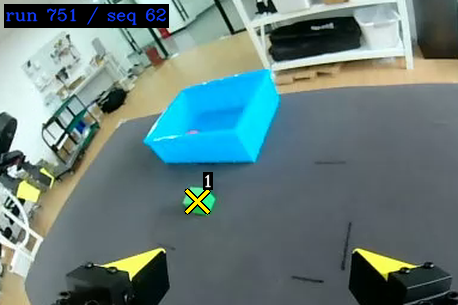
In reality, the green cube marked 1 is 5 centimetres wide.
